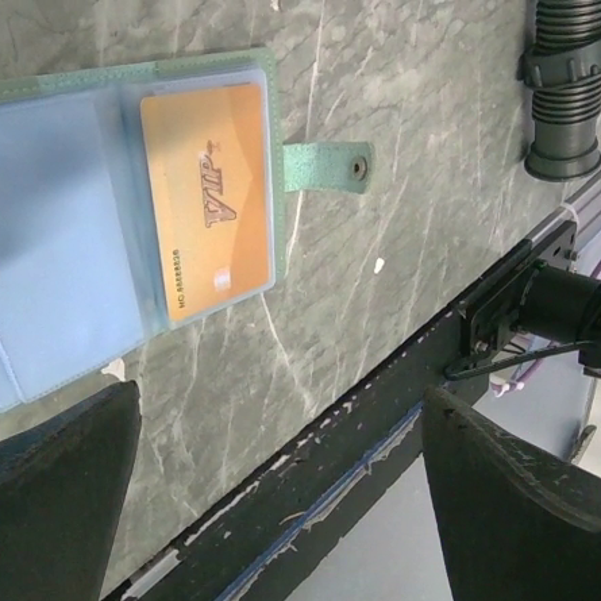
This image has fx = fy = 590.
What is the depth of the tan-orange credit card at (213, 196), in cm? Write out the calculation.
Real size ≈ 8.5 cm
Edges: (200, 91), (227, 302)
Size in pixels = √((227 - 200)² + (302 - 91)²) = 213 px
Distance from the camera = focal length × real size / size in pixels = 590 × 8.5 / 213 = 23.5 cm
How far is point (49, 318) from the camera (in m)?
0.197
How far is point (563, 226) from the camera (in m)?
0.557
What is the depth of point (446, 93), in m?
0.347
